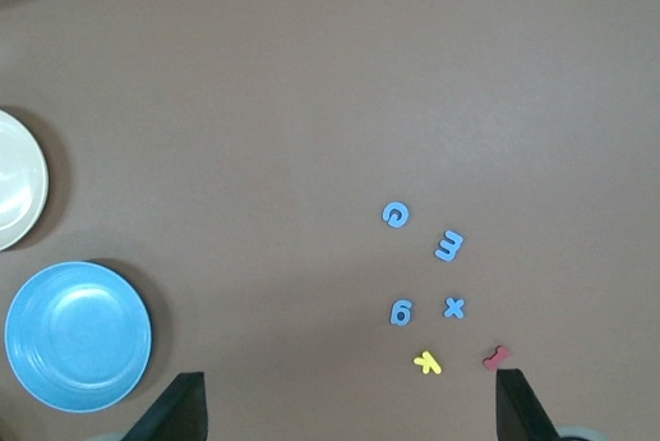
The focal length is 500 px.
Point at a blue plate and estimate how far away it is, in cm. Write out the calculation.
Position in the image: (78, 322)
Opposite edges: (78, 262), (78, 412)
Apparent size = 412 - 262 = 150 px
Real size: about 19.6 cm
Depth = focal length * real size / apparent size = 500 * 19.6 / 150 = 65.3 cm
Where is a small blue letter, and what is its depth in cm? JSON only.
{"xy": [450, 246], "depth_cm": 62.9}
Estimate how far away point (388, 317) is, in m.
0.638
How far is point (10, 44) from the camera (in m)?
0.661
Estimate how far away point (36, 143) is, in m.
0.641
